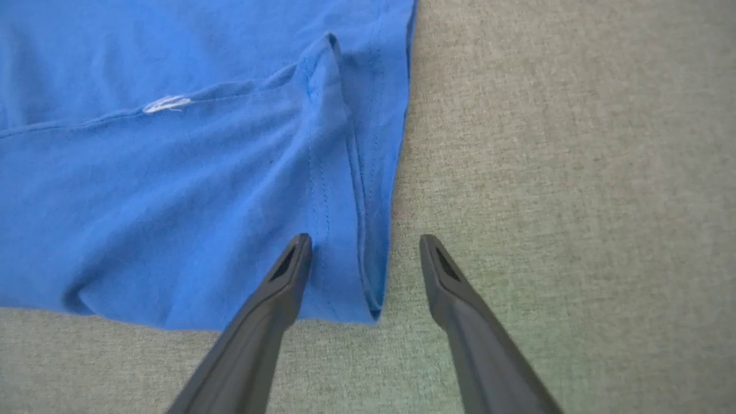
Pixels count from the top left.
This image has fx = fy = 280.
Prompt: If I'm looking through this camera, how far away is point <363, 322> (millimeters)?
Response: 107 mm

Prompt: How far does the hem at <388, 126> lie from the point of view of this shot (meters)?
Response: 0.121 m

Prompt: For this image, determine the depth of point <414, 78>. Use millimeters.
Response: 131 mm

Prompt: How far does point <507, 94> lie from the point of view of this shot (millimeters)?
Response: 126 mm

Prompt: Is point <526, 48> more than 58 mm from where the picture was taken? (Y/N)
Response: Y

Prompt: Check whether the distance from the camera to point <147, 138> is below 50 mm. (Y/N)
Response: N

